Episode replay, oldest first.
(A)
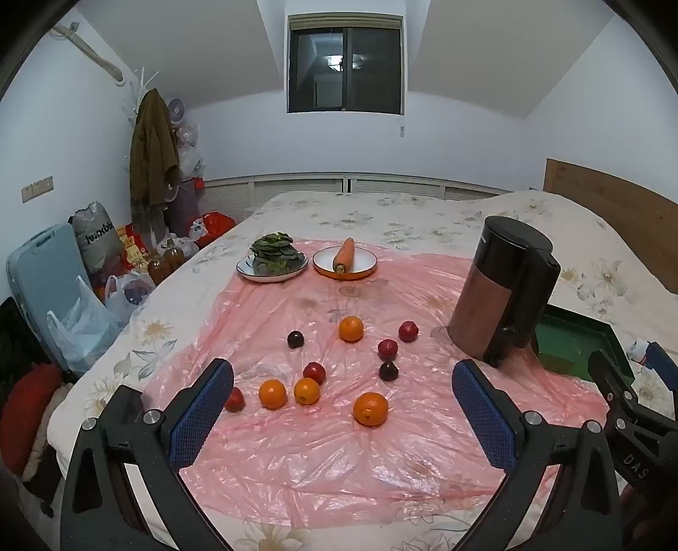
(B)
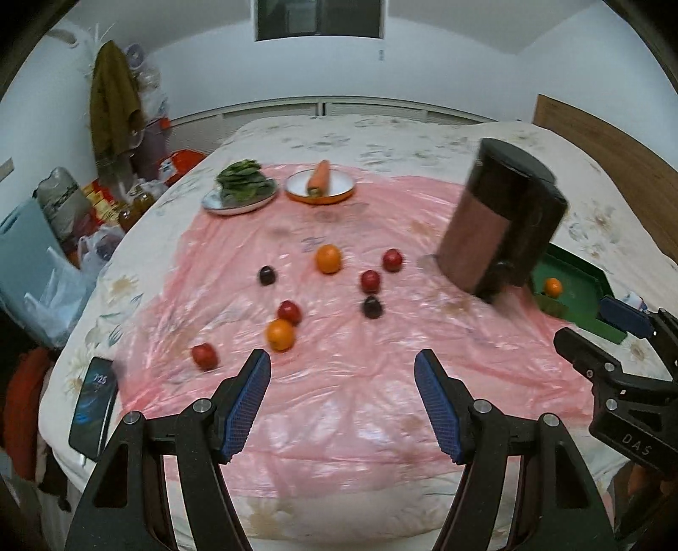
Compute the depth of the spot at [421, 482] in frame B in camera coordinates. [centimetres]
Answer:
Around 18.8cm.
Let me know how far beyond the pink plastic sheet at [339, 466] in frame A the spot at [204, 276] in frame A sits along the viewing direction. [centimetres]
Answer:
Depth difference is 40.4cm.
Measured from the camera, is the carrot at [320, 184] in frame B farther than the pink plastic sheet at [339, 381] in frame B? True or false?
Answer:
True
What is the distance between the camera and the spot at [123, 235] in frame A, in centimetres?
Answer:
133.8cm from the camera.
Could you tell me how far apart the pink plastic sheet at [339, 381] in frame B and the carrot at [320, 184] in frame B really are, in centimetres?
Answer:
Roughly 42.6cm.
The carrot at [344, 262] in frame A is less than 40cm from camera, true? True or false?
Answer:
False
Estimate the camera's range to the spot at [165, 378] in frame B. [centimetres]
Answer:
That's 25.5cm.
